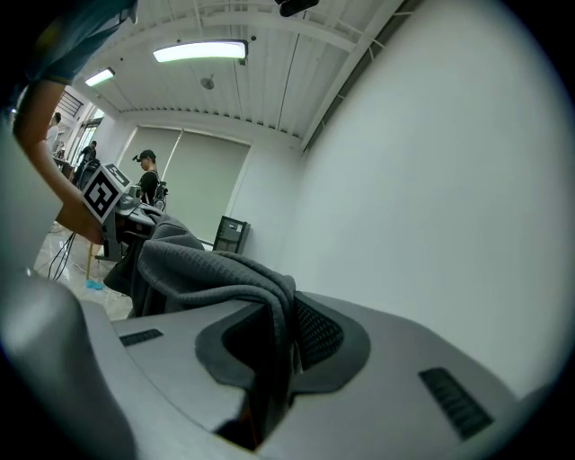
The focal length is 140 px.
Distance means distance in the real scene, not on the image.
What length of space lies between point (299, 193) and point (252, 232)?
102.8cm

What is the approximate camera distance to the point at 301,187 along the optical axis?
2.065 meters

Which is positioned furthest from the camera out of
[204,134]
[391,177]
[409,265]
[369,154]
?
[204,134]

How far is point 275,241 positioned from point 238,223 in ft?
2.394

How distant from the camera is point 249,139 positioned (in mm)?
2249

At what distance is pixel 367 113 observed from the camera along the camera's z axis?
0.649 metres

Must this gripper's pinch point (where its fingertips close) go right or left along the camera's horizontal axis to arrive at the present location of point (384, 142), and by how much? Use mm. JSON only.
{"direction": "right", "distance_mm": 463}

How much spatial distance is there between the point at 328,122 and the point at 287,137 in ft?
3.268

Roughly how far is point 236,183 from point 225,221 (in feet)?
2.656

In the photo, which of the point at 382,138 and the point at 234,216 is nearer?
the point at 382,138

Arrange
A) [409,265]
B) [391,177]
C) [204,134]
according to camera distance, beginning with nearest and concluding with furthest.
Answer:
[409,265] → [391,177] → [204,134]

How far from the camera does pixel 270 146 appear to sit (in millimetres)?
2288

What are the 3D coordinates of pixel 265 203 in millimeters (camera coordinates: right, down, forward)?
(-367, -439, 2306)

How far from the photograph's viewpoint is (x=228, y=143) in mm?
2311

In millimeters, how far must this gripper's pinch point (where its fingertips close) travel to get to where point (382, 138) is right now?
786

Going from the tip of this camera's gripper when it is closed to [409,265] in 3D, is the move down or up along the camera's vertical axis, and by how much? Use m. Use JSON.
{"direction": "down", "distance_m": 0.049}

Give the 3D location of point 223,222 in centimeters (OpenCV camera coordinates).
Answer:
(-90.9, -9.3, 184.0)

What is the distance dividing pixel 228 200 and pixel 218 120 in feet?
5.407

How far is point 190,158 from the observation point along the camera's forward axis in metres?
2.229

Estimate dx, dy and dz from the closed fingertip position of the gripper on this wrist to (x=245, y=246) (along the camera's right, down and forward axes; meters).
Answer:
(-0.704, 0.256, 2.182)

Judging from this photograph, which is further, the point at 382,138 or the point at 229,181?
the point at 229,181

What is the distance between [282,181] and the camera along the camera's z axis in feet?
7.632

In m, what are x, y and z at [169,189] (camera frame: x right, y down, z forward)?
(-2.396, -0.813, 2.206)

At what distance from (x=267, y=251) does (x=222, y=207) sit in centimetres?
116.1

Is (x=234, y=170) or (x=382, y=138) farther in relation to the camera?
(x=234, y=170)

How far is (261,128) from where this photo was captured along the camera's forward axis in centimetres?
219.8

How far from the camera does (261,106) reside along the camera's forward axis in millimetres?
1696
